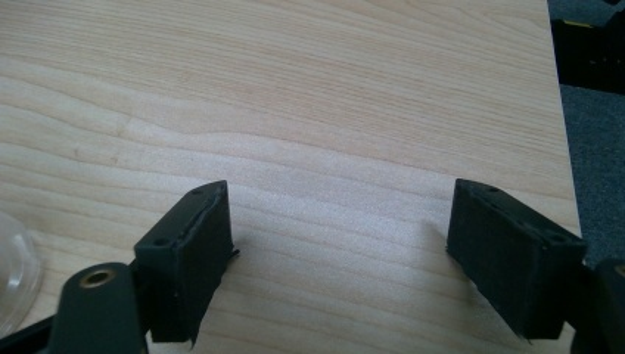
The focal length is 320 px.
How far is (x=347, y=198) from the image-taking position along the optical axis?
0.11 metres

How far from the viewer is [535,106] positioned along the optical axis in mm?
134

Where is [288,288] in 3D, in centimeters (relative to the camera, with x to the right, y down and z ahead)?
(-0.7, 3.4, 9.8)

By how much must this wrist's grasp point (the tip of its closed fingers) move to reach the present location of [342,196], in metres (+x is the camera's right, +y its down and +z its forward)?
(0.002, 0.001, 0.001)

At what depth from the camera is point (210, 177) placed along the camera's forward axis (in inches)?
4.63

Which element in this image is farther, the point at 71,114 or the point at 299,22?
the point at 299,22

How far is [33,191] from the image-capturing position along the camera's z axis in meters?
0.12

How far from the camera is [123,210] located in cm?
11.1

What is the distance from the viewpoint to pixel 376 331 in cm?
9.2

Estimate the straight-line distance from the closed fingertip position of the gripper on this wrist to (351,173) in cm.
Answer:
1.1

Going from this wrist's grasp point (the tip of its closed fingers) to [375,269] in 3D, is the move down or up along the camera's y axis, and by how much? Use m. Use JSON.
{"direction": "down", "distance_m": 0.022}

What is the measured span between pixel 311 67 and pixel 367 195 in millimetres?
68

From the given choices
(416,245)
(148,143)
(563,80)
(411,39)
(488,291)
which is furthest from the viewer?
(563,80)

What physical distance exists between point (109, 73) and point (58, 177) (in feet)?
0.18

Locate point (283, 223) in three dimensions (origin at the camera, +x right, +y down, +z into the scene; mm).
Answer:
(-10, 16, 108)

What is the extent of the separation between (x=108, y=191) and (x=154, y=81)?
55 mm

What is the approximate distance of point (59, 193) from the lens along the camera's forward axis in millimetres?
114

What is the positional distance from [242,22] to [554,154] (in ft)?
0.50

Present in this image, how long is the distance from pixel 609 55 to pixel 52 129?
1.50 meters

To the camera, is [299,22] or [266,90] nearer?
[266,90]

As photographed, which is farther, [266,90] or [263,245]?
[266,90]

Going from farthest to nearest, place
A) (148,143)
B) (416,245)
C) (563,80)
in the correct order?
1. (563,80)
2. (148,143)
3. (416,245)

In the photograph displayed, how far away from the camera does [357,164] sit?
0.394 ft

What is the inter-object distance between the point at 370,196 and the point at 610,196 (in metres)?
1.08

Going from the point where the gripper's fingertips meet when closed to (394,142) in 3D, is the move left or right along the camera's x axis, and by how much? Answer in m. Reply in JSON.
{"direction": "right", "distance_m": 0.023}

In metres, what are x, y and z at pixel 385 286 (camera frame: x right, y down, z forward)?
(0.022, 0.034, 0.098)

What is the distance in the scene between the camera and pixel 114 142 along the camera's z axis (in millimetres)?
126
